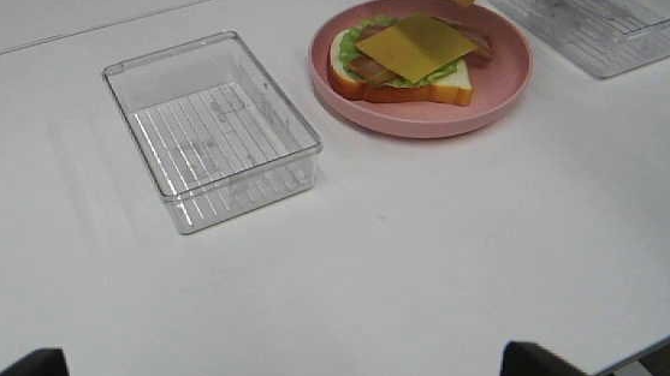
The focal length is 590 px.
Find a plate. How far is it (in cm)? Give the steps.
Location: (499, 79)
Edge pixels: (310, 66), (532, 66)
Apparent size = 532 - 310 = 222 px
Physical size ~ 20.5 cm
Distance = focal length * physical size / apparent size = 590 * 20.5 / 222 = 54.5 cm
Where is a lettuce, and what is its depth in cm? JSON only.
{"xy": [348, 52], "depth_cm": 57.9}
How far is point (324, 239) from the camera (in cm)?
46.4
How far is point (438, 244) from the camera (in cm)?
45.5
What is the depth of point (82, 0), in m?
0.723
